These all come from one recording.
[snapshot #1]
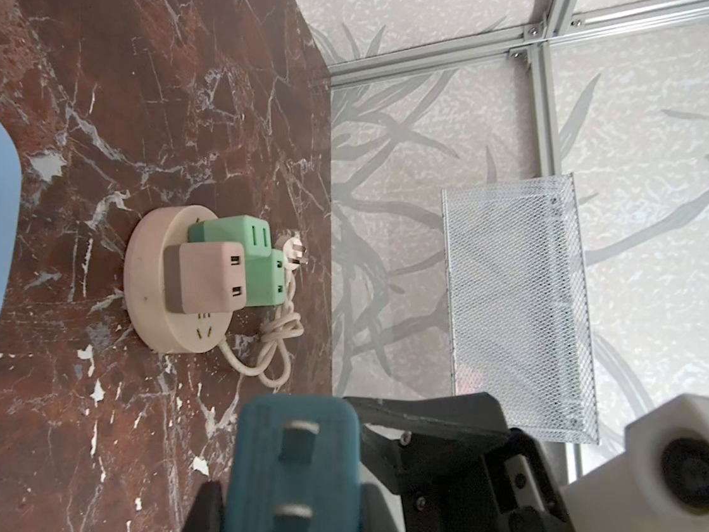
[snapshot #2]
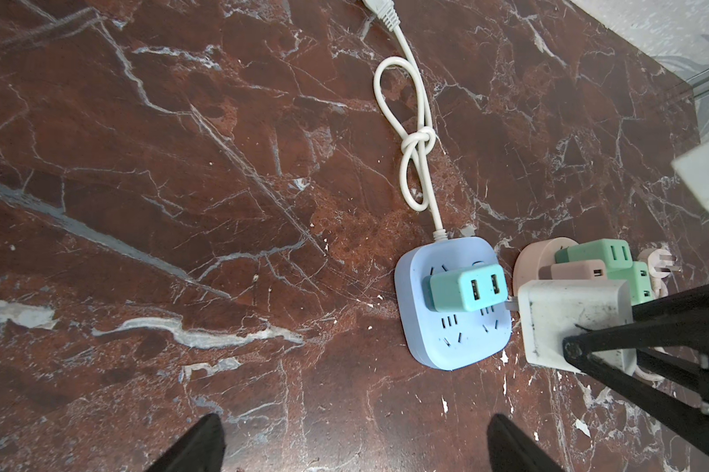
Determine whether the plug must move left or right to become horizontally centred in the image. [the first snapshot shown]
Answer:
Right
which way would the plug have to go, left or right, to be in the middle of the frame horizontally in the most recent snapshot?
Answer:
Left
